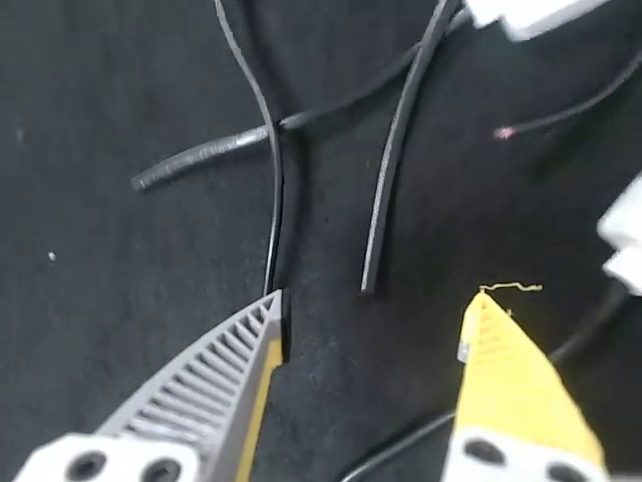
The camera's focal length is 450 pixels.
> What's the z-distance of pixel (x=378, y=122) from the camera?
0.166 m
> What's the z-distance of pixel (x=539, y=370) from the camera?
0.097 m
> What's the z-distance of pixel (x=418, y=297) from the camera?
0.158 m
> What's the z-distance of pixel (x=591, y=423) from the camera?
0.143 m
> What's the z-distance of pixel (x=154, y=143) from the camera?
0.189 m
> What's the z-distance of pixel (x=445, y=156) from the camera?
0.159 m
